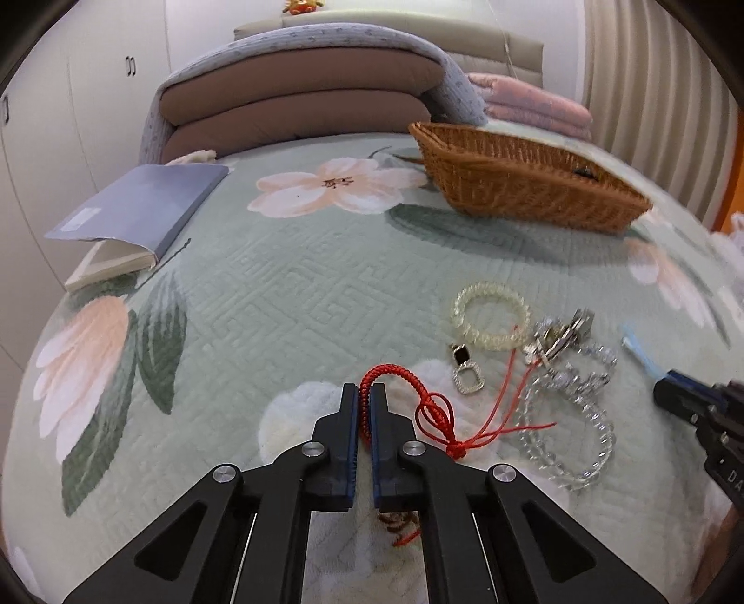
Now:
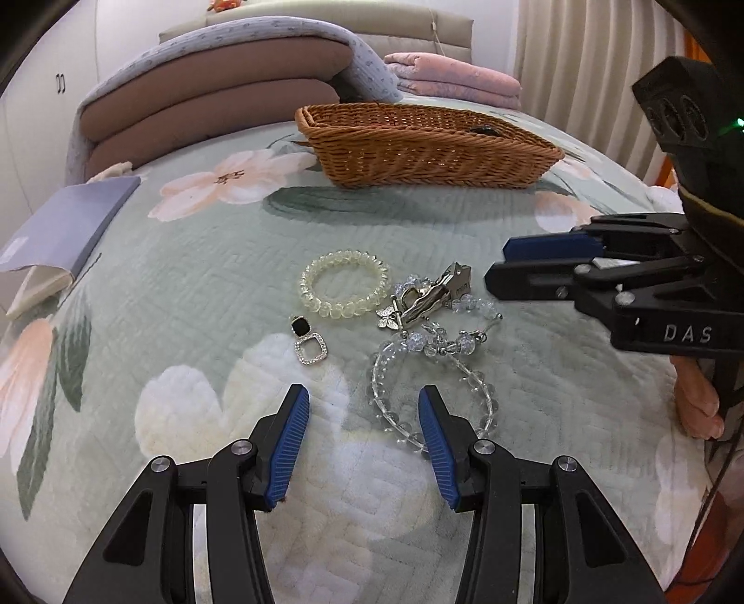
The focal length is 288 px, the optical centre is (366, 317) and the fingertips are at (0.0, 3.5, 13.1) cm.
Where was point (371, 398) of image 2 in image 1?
[522, 429]
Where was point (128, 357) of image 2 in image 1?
[244, 363]
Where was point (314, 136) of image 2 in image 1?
[452, 160]
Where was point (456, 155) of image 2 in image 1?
[567, 197]
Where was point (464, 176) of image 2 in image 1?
[569, 217]
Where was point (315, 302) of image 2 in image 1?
[472, 332]
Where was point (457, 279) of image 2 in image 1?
[585, 324]
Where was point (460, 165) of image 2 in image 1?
[568, 206]
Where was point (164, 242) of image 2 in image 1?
[277, 239]
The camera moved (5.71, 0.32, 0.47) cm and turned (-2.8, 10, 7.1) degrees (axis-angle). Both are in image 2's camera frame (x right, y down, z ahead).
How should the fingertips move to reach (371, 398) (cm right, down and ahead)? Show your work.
Same point in image 1: (522, 429)
Lens distortion: too large to triangulate
Depth ≈ 12.4 cm
Right of the camera = (x - centre x) * depth / focal length = (371 - 366) * 12.4 / 288 = 0.2 cm
Down from the camera = (y - centre y) * depth / focal length = (398 - 317) * 12.4 / 288 = 3.5 cm
Offset = (right, down, depth) - fingertips = (0.2, 3.5, 12.4) - (0.0, 3.5, 13.1) = (0.2, 0.0, -0.7) cm
Is that point where the fingertips would close? yes
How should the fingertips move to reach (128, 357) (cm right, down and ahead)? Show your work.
Same point in image 1: (244, 363)
Lens distortion: too large to triangulate
Depth ≈ 12.9 cm
Right of the camera ≈ -14.5 cm
Down from the camera ≈ 2.4 cm
Offset = (right, down, depth) - fingertips = (-14.5, 2.4, 12.9) - (0.0, 3.5, 13.1) = (-14.5, -1.1, -0.2) cm
Is that point where the fingertips would close? no
